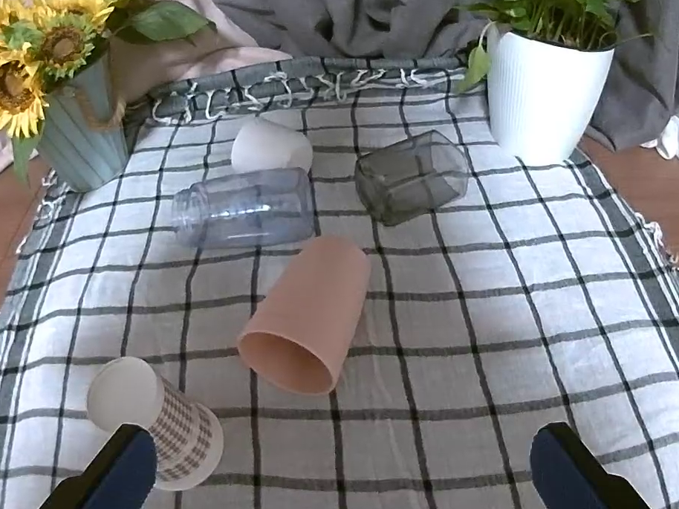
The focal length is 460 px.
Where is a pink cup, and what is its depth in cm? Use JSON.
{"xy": [310, 306], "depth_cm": 30.8}
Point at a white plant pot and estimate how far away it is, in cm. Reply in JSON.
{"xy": [548, 98], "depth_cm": 40.6}
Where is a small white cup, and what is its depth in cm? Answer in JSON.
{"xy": [270, 146], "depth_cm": 43.9}
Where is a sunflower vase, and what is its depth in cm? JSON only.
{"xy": [84, 135], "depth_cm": 45.6}
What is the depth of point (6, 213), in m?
0.536
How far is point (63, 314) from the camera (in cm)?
40.1
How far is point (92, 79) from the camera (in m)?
0.416
